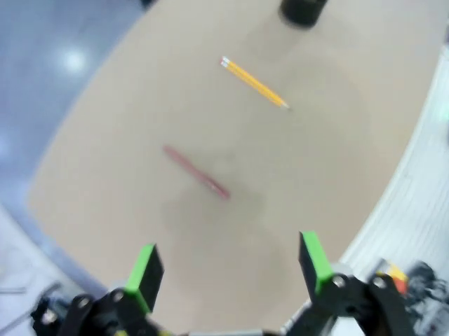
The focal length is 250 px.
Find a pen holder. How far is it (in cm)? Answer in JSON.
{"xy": [303, 13], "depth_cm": 38.2}
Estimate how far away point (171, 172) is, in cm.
43.6
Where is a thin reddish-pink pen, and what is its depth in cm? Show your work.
Position in the image: (177, 157)
Endpoints: (163, 146), (229, 197)
Size in pixels = √((229 - 163)² + (197 - 146)²) = 83 px
Real size ≈ 14.5 cm
Depth = focal length × real size / size in pixels = 250 × 14.5 / 83 = 43.7 cm
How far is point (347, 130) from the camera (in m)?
0.43
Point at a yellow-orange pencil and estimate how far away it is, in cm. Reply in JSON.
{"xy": [226, 63], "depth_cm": 43.2}
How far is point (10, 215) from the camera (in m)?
1.40
